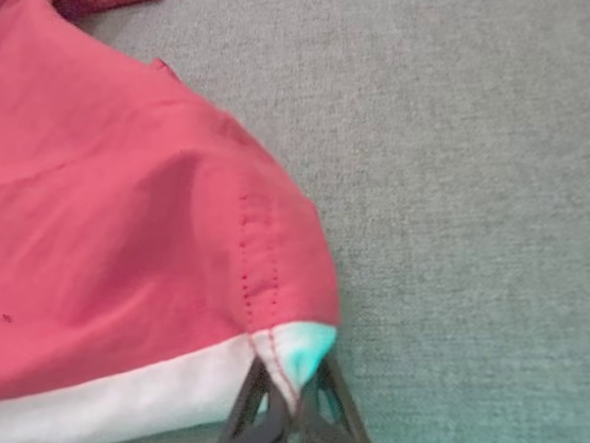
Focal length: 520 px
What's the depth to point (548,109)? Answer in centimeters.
15.3 centimeters

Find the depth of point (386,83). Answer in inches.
6.8 inches

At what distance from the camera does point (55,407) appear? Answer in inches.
4.4 inches

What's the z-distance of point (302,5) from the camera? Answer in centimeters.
21.3 centimeters

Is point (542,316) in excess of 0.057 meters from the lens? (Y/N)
Y

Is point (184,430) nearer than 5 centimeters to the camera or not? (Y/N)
N

